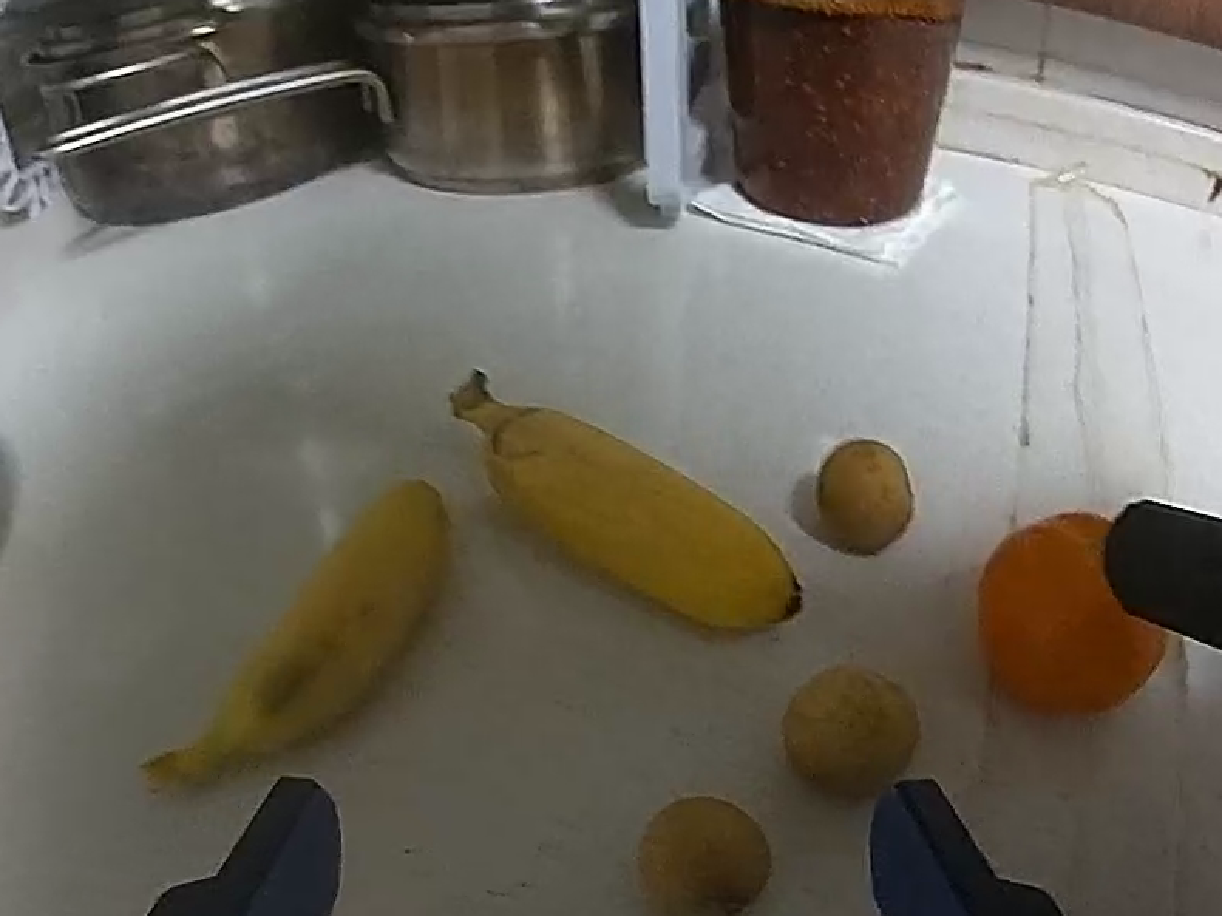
Would a robot be mistaken if it reported that the small round tan fruit located at (x=705, y=853) appears right of the small orange fruit located at (x=1065, y=644) in the camera image? yes
If the small round tan fruit located at (x=705, y=853) is pushed straight away from the small orange fruit located at (x=1065, y=644), which way does the small round tan fruit located at (x=705, y=853) slide in the image, left or right? left
In pixel coordinates where y counts downward from the top row, which of the small round tan fruit located at (x=705, y=853) or the small orange fruit located at (x=1065, y=644) has the smaller y value? the small orange fruit
Viewing this photo on a small screen that starts at the top and scrolls down, which of the small round tan fruit located at (x=705, y=853) or the small orange fruit located at (x=1065, y=644) comes into view last? the small round tan fruit
